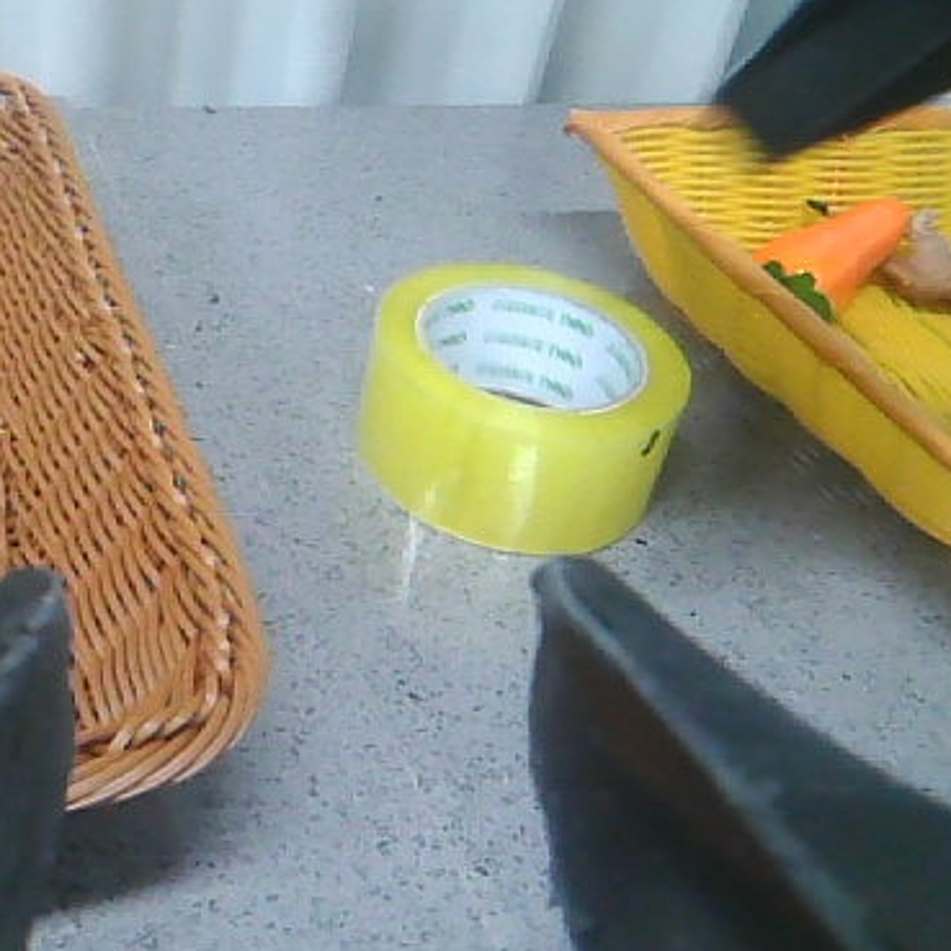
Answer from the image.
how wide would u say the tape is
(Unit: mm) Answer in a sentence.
My estimate is 102 mm.
